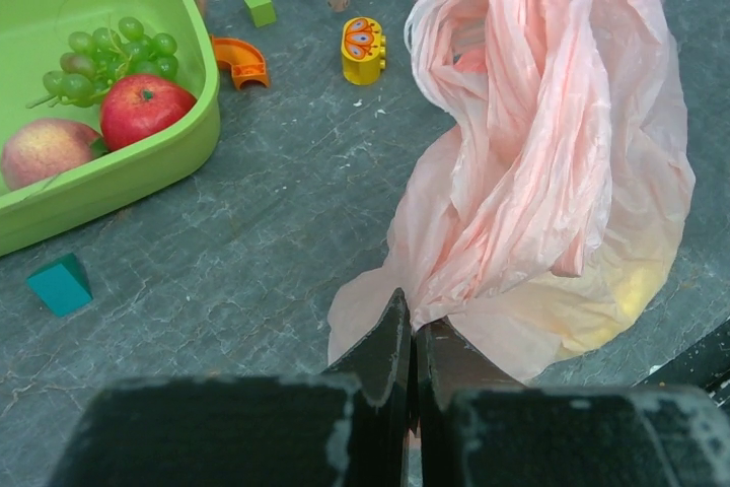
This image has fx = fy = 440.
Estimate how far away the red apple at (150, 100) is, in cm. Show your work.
Actual span ~ 6.2 cm
Endpoints: (100, 123), (179, 87)
Span in pixels = sqrt((179 - 100)**2 + (123 - 87)**2) = 87 px
Distance = focal length * actual span / span in pixels = 440 * 6.2 / 87 = 31.4 cm
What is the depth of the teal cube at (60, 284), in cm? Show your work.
Actual span ~ 3.9 cm
Endpoints: (49, 264), (75, 311)
Span in pixels = sqrt((75 - 49)**2 + (311 - 264)**2) = 54 px
Distance = focal length * actual span / span in pixels = 440 * 3.9 / 54 = 31.8 cm
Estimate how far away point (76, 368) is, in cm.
31.5
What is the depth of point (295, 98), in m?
0.44
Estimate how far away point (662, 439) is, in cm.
3.1
